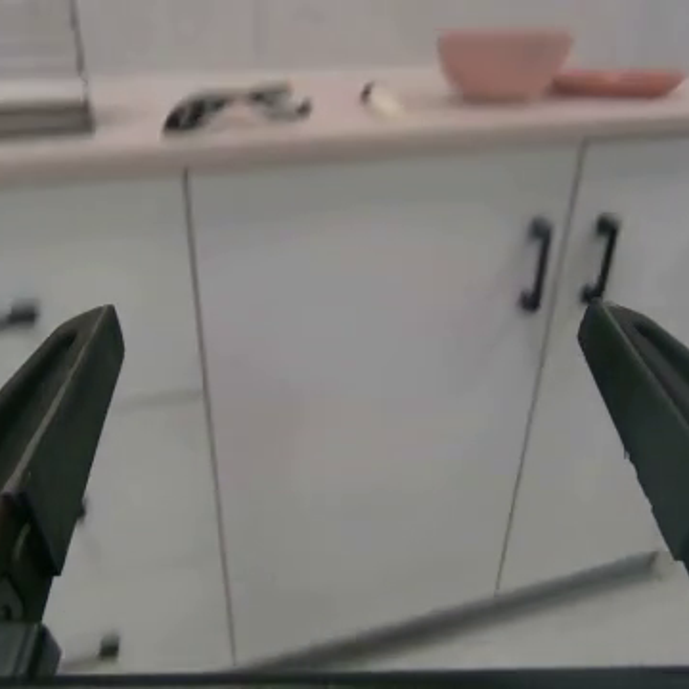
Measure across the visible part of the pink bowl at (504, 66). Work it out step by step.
Physical size ≈ 13.1 cm
Edge pixels: (441, 66), (561, 66)
Size in pixels = 561 - 441 = 120 px
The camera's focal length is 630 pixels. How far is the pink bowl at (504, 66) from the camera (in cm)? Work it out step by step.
Distance from the camera = focal length × physical size / size in pixels = 630 × 13.1 / 120 = 68.8 cm
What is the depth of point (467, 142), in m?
0.590
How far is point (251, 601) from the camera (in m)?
0.809
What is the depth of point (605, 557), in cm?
103.2
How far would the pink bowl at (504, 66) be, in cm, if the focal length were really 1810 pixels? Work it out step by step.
Distance from the camera = focal length × physical size / size in pixels = 1810 × 13.1 / 120 = 197.6 cm
